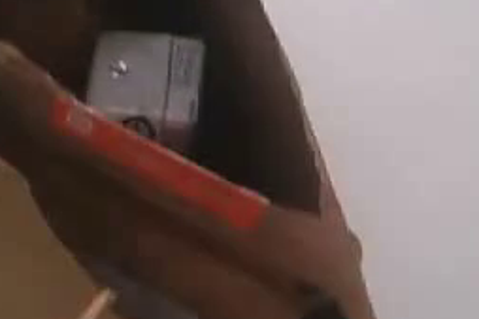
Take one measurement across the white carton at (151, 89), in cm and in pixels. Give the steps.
Physical size ≈ 4.1 cm
Opposite edges: (90, 78), (198, 98)
Size in the image = √((198 - 90)² + (98 - 78)²) = 110 px
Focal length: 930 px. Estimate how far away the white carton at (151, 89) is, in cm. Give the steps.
Distance from the camera = focal length × physical size / size in the image = 930 × 4.1 / 110 = 34.7 cm
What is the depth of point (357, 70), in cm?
60.4
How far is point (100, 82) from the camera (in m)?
0.350
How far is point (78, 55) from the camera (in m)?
0.363
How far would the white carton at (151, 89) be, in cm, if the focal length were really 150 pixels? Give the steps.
Distance from the camera = focal length × physical size / size in the image = 150 × 4.1 / 110 = 5.6 cm
